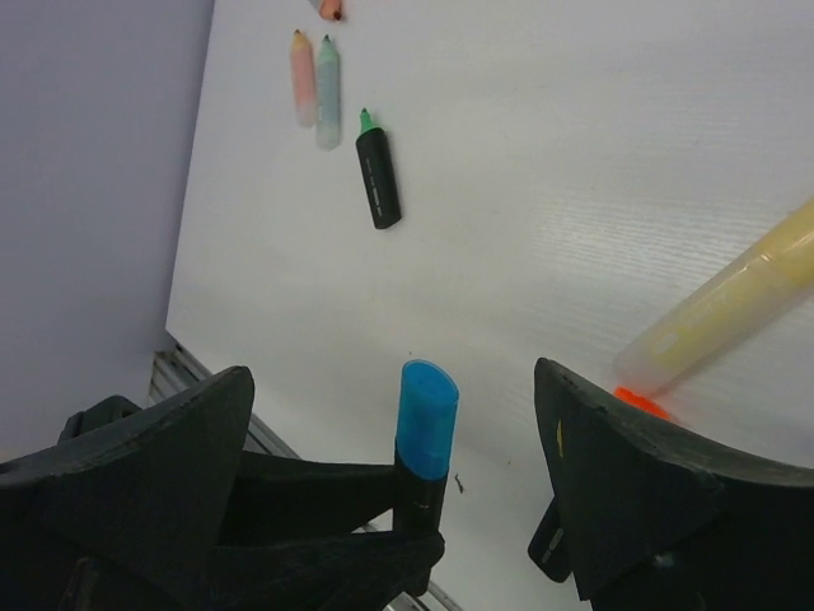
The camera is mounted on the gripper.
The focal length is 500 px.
Operator: How far ahead along the tool axis is the pale yellow barrel from the TCP (m)?
Robot: 0.04
Operator: Give me the side offset to the pale yellow barrel, measured from the fingertips. Measure in m.
Robot: right by 0.13
